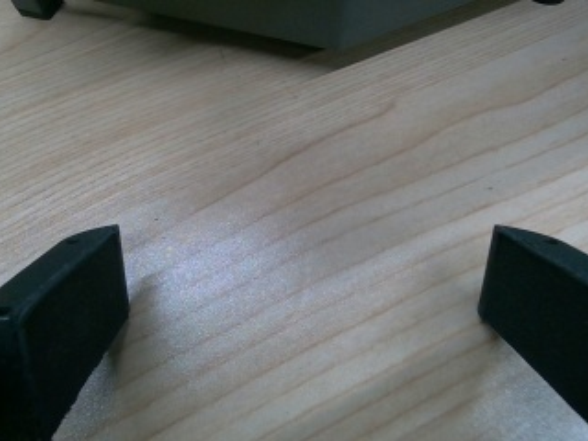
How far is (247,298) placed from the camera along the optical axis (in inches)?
5.11

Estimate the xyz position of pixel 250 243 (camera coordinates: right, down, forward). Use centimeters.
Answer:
(-1.5, 0.8, 14.0)

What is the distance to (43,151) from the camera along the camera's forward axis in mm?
162

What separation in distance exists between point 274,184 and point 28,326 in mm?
104

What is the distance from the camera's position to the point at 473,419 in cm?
11.5

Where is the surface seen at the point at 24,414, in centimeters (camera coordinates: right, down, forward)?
(-4.4, 3.2, 6.1)

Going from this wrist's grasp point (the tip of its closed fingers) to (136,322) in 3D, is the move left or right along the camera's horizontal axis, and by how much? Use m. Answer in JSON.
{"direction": "left", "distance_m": 0.045}

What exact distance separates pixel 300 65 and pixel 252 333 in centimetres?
12.8

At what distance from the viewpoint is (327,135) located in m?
0.167

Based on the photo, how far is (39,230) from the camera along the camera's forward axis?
5.61 inches

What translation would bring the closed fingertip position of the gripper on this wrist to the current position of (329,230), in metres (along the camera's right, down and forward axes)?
(0.012, -0.004, 0.030)

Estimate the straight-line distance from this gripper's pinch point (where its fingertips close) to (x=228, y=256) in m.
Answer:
0.033

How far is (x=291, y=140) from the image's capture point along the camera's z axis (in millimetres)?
166

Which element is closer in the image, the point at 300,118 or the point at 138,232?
the point at 138,232

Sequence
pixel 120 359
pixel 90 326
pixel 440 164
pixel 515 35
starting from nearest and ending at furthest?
pixel 90 326 < pixel 120 359 < pixel 440 164 < pixel 515 35

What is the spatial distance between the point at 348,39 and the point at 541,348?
0.143 meters

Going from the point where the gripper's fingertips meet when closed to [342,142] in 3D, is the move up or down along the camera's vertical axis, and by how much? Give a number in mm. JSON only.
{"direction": "up", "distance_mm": 40}

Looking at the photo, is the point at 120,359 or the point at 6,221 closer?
the point at 120,359

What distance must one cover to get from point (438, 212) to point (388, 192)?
19 millimetres

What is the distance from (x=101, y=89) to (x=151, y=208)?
0.257ft

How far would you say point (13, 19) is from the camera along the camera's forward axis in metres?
0.215

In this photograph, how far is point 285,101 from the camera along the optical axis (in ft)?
0.581

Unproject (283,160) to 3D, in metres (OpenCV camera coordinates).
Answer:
(-0.004, -0.024, 0.160)

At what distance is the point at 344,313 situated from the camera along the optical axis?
0.128 metres

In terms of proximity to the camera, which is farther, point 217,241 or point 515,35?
point 515,35

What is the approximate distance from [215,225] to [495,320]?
92 millimetres

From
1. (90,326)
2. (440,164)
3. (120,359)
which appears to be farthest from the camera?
(440,164)
